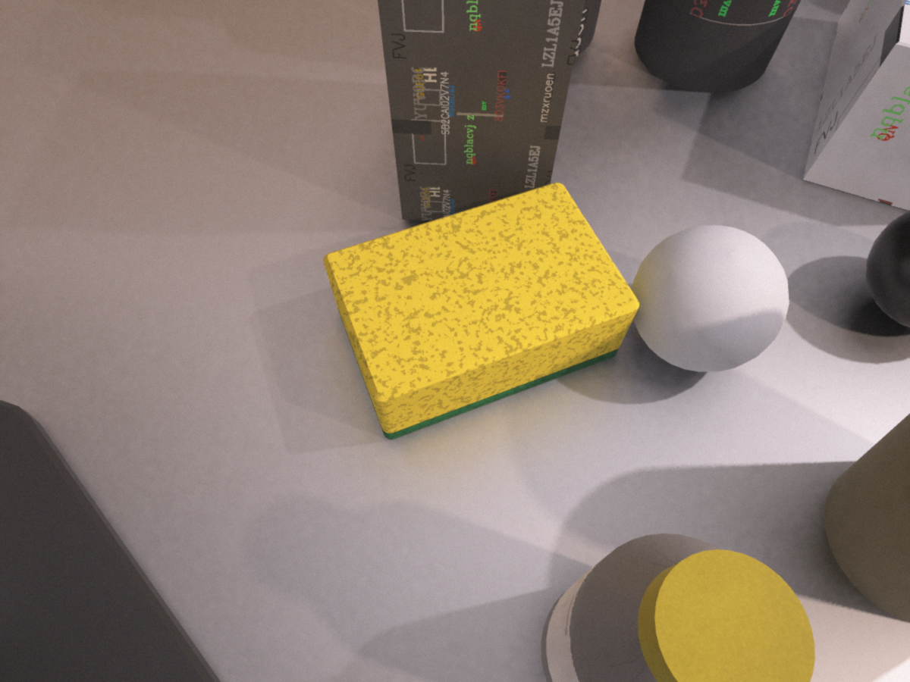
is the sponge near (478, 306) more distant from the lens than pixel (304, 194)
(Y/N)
N
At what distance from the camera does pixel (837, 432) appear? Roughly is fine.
about 25 centimeters
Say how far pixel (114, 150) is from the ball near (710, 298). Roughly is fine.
about 29 centimeters
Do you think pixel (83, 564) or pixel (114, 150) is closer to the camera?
pixel (83, 564)
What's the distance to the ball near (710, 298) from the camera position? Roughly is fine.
about 22 centimeters
